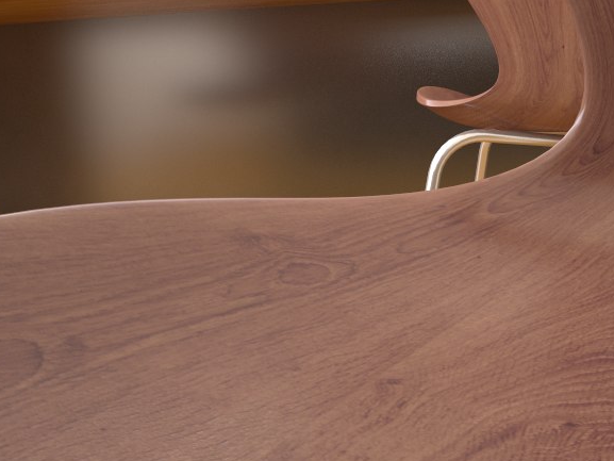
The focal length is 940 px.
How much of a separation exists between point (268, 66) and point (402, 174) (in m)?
0.36

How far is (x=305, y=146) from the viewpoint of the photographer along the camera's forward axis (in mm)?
1982

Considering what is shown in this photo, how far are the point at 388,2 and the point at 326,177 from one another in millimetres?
377

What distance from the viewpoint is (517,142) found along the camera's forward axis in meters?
0.90

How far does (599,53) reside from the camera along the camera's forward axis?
257 mm

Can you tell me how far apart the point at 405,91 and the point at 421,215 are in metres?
1.67

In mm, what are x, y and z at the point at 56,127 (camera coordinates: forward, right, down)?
(2181, -583, -241)

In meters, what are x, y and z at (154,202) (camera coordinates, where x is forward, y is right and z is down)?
(0.22, -0.04, -0.01)

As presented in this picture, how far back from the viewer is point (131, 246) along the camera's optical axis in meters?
0.20

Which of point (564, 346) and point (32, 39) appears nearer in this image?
point (564, 346)

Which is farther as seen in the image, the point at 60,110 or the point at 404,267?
the point at 60,110

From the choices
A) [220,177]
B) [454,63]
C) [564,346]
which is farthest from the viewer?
[220,177]

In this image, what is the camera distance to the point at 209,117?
2046mm

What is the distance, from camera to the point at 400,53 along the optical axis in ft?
6.18

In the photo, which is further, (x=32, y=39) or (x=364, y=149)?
(x=32, y=39)

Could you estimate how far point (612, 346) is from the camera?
200 mm

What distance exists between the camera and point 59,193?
221 centimetres

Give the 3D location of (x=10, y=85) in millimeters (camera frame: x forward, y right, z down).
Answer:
(2204, -701, -342)

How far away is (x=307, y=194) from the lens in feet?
6.56

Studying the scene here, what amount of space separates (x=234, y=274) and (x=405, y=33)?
1.72 m

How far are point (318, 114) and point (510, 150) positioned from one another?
398 mm

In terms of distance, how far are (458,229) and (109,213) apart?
0.31 ft

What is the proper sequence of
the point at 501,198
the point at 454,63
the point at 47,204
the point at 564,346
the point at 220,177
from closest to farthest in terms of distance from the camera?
1. the point at 564,346
2. the point at 501,198
3. the point at 454,63
4. the point at 220,177
5. the point at 47,204
